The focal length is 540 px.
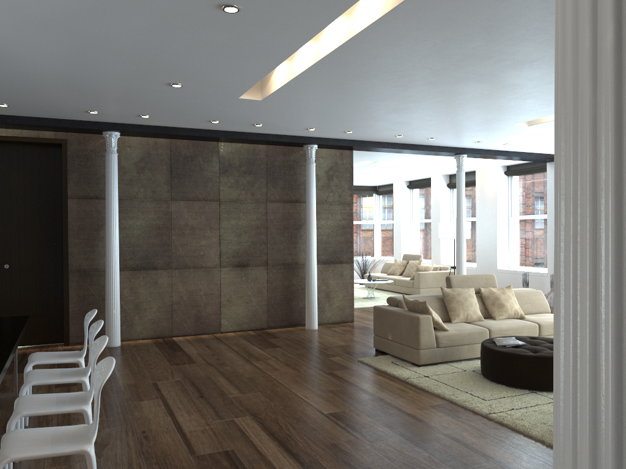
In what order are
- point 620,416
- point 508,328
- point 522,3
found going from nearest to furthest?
1. point 620,416
2. point 522,3
3. point 508,328

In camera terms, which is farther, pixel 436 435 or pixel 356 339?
pixel 356 339

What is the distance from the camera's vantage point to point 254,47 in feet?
14.1

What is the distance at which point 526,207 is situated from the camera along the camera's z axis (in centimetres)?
1186

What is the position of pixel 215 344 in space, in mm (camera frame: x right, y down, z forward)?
(-1330, 1505, 7392)

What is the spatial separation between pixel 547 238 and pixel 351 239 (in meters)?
4.42

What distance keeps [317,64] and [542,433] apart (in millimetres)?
3478

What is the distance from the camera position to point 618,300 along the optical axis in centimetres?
46

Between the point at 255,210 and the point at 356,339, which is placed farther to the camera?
the point at 255,210

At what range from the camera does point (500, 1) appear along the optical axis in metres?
3.46

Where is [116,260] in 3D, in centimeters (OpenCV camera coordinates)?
(-265, 35, 732)

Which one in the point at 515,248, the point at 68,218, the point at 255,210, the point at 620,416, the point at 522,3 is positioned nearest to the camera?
the point at 620,416

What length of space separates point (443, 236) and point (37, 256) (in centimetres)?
805

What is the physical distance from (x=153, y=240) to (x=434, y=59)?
4.87 meters

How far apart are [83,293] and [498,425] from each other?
18.5ft

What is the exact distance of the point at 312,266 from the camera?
8485mm

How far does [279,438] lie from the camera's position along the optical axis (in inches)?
158

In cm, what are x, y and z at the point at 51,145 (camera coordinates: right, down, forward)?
(-359, -123, 742)

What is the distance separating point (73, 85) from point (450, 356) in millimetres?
4936

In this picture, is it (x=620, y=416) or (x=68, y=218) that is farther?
(x=68, y=218)

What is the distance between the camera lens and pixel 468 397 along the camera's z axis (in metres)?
4.92

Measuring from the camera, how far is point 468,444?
3873 millimetres

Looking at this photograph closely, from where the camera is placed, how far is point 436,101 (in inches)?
240
